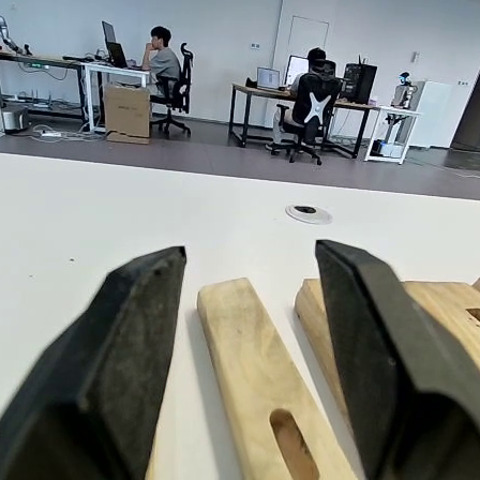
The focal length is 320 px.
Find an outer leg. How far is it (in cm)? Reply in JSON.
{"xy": [249, 368], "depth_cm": 15.4}
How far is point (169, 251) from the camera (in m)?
0.091
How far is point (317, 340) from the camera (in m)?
0.203
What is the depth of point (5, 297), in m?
0.211
